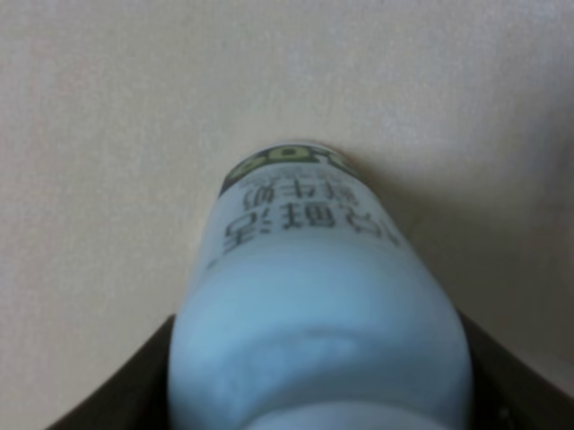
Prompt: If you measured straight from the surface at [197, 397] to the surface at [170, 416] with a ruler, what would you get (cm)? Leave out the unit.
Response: 1.3

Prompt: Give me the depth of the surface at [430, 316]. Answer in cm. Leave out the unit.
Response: 8.7

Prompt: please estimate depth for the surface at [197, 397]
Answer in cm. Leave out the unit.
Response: 8.0

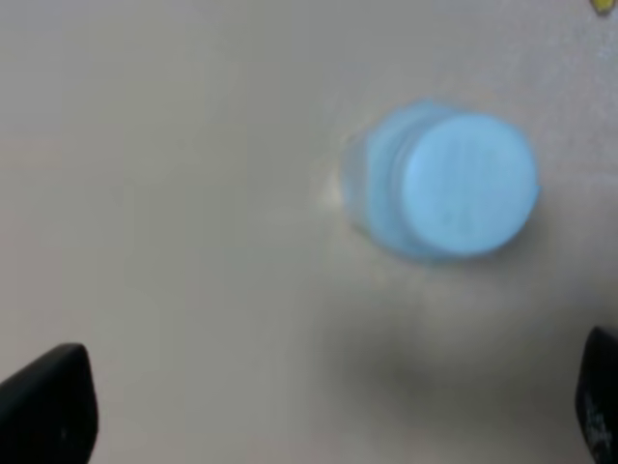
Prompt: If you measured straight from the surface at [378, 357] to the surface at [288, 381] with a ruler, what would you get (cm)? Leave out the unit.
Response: 5.3

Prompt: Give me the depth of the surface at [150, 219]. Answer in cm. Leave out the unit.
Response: 33.2

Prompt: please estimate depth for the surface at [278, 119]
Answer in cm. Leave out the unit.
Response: 33.7

